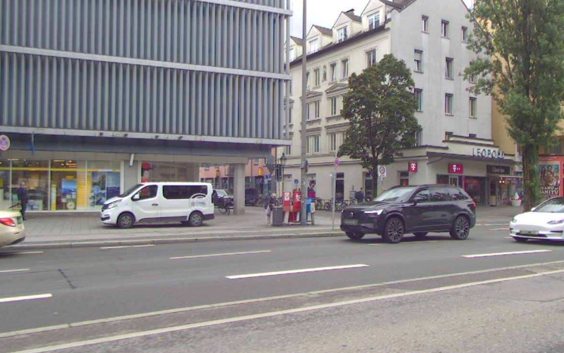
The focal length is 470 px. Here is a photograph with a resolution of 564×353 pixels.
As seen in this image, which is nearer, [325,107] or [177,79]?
[177,79]

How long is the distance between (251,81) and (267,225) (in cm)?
1164

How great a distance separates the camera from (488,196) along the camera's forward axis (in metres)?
43.3

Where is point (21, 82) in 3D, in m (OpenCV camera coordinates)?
(-13.70, -4.74, 24.23)

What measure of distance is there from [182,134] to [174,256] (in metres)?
17.0

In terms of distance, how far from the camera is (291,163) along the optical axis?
51387 mm

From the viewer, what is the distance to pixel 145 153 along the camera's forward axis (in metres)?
27.8

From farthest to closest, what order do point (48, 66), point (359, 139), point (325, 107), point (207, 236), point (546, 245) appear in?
point (325, 107), point (359, 139), point (48, 66), point (207, 236), point (546, 245)

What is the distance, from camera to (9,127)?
2332cm

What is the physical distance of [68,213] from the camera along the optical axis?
85.7 feet

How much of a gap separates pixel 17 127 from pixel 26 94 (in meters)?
1.98

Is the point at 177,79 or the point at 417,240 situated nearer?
the point at 417,240

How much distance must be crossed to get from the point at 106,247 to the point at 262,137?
17.2m

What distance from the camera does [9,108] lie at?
931 inches

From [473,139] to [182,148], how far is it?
25.9 meters

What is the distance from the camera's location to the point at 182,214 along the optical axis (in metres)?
21.0

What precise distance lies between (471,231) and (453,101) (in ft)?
102

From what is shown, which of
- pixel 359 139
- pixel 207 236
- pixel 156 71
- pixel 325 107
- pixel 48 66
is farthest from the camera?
pixel 325 107

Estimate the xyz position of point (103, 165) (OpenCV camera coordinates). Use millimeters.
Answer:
(-10683, -621, 27799)

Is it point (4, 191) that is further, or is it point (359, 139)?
point (359, 139)

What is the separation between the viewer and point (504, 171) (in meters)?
42.0

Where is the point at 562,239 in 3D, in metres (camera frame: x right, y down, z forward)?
(8.26, 1.79, 14.20)

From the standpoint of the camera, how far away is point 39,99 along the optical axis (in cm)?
2468
